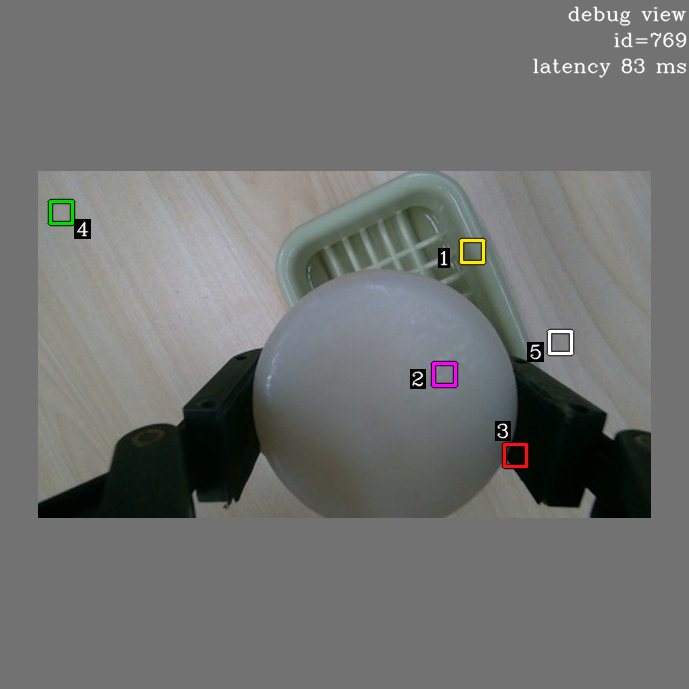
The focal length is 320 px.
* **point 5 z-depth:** 0.156 m
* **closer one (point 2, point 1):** Point 2
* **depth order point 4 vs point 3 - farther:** Point 4
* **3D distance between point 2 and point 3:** 0.033 m
